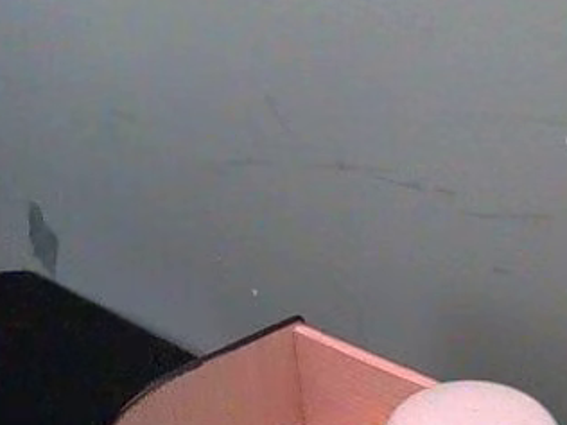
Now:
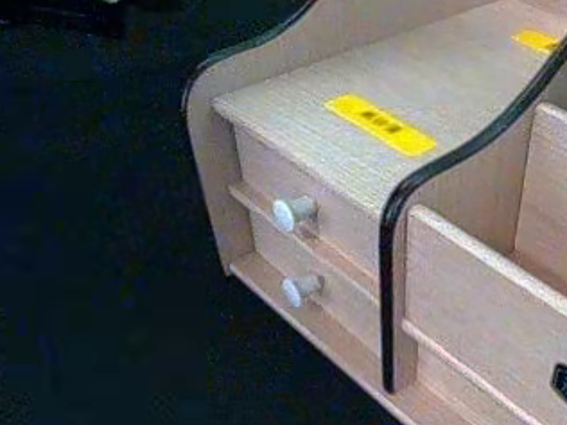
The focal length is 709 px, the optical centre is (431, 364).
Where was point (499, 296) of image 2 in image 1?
out of view
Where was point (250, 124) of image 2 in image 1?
out of view
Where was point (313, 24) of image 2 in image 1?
out of view
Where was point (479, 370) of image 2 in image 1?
out of view
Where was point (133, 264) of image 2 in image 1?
out of view
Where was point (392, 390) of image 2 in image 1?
out of view
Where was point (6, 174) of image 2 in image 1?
out of view
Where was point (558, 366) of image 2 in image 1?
out of view
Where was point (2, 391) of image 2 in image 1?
out of view
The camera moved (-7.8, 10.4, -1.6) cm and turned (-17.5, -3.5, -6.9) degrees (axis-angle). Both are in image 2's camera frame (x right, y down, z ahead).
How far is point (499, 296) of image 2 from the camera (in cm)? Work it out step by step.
Match in image 1: out of view, so can't triangulate
Depth ≈ 20.2 cm
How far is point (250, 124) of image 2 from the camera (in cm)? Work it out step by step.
Match in image 1: out of view, so can't triangulate
Depth ≈ 25.8 cm
